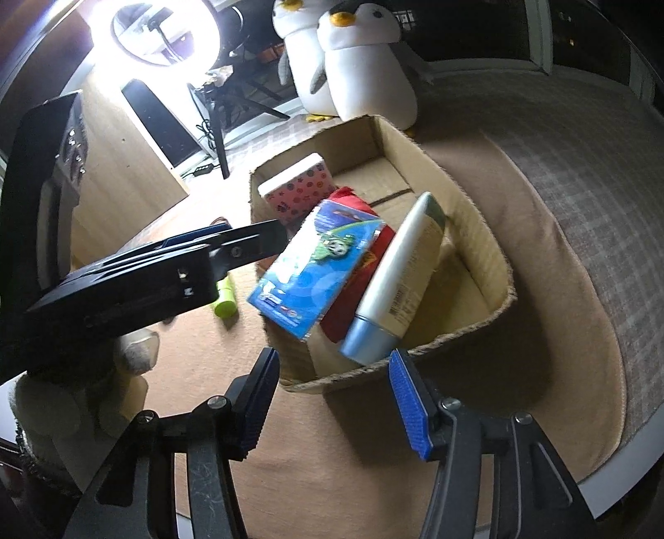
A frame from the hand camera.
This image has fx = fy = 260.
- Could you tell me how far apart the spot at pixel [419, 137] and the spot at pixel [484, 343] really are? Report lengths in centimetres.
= 28.1
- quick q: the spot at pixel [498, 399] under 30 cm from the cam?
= yes
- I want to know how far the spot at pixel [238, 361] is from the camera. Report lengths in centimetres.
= 25.0
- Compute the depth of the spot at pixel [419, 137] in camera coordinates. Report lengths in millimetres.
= 298
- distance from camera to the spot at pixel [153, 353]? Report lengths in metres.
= 0.114
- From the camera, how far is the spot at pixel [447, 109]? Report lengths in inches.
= 12.3
